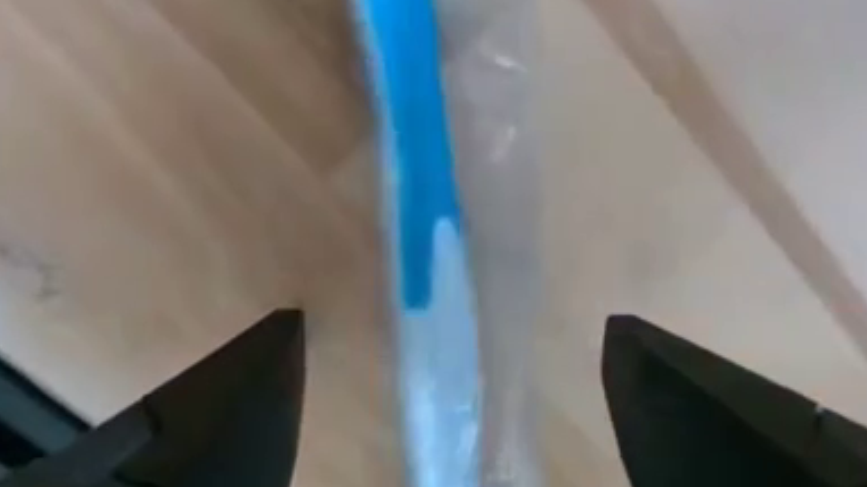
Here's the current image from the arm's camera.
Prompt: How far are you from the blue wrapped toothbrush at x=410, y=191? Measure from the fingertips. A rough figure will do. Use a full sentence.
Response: Measured from the fingertips, the blue wrapped toothbrush at x=410, y=191 is 3 cm away.

